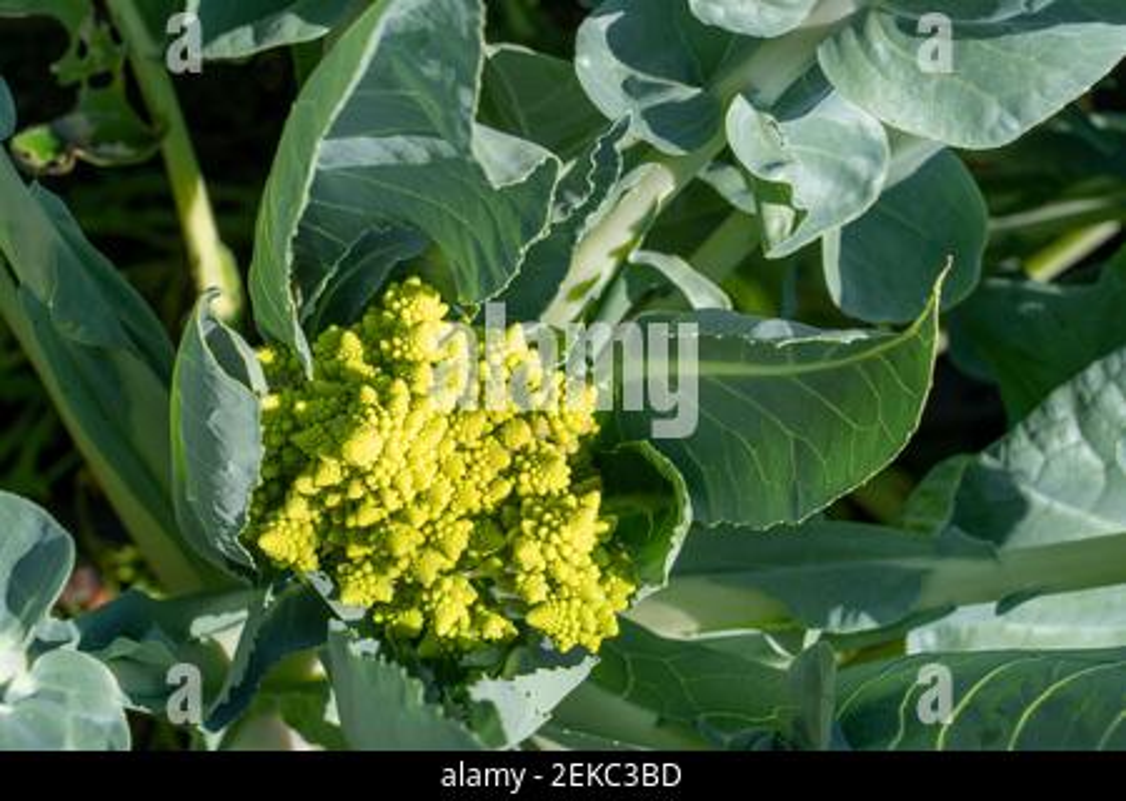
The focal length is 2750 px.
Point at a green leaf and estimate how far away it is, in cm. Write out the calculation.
Position in the image: (784, 411)
Edge pixels: (624, 436), (929, 384)
Size in pixels = √((929 − 624)² + (436 − 384)²) = 309 px
Real size ≈ 10.6 cm
Distance from the camera = focal length × real size ÷ size in pixels = 2750 × 10.6 ÷ 309 = 94.3 cm
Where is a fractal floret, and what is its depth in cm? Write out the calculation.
Position in the image: (439, 484)
Edge pixels: (263, 354), (614, 624)
Size in pixels = √((614 − 263)² + (624 − 354)²) = 443 px
Real size ≈ 15.3 cm
Distance from the camera = focal length × real size ÷ size in pixels = 2750 × 15.3 ÷ 443 = 95.0 cm
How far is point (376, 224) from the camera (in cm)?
98.4
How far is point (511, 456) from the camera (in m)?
0.961
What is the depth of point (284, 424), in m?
0.947
